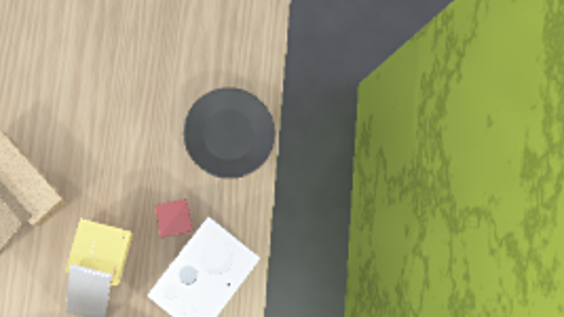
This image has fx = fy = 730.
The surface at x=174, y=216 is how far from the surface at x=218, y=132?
15.8cm

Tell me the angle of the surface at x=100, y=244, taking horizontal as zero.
0 degrees

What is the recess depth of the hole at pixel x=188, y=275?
3.3cm

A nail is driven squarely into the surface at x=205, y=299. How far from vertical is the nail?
1 degree

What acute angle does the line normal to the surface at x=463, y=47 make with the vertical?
90 degrees

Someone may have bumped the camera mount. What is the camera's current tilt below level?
79 degrees

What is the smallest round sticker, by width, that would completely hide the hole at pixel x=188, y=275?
2.8cm

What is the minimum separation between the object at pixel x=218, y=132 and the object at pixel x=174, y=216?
5.2cm

